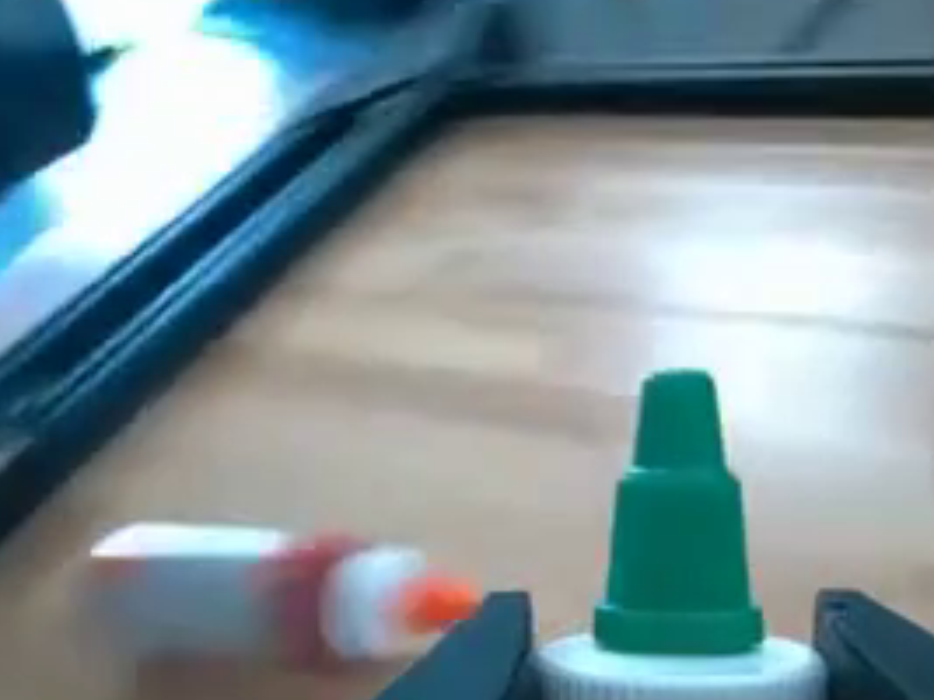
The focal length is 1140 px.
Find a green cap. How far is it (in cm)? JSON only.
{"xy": [676, 607], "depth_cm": 9.7}
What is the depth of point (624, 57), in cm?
54.8
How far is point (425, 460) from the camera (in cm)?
37.9
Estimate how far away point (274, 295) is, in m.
0.494
